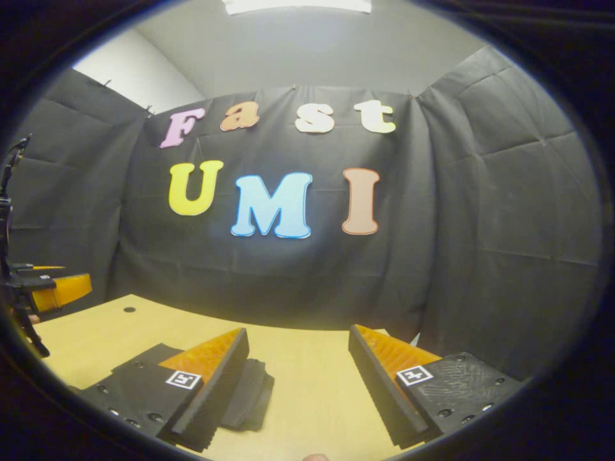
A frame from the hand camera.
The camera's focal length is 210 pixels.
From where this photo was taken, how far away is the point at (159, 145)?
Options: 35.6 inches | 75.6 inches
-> 35.6 inches
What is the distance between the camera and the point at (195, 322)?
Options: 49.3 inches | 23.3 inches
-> 23.3 inches
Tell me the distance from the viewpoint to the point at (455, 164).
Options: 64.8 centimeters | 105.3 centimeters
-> 64.8 centimeters
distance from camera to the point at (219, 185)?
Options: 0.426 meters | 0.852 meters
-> 0.852 meters
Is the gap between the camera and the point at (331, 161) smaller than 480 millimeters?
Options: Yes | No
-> No
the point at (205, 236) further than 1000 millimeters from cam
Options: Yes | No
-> No
